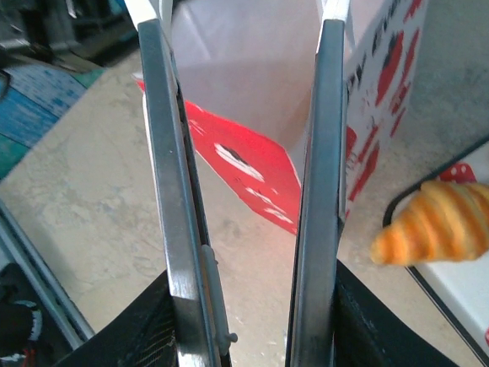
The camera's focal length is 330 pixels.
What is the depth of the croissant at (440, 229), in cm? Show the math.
True span ≈ 7.6 cm
Opposite edges: (439, 259), (444, 182)
Span in the image = √((444 − 439)² + (259 − 182)²) = 77 px
Distance from the camera = focal length × true span / span in the image = 330 × 7.6 / 77 = 32.6 cm
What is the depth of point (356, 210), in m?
0.389
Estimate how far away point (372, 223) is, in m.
0.378
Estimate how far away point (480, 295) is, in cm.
32.0
